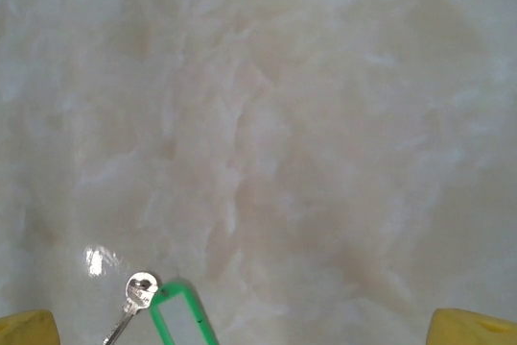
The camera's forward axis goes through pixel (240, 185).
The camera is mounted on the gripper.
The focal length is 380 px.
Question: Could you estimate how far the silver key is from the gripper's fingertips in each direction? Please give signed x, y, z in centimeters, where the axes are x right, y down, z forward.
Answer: (-5.2, 1.7, 10.0)

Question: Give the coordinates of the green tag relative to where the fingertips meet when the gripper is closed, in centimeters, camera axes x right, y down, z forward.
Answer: (-2.8, 3.4, 9.0)

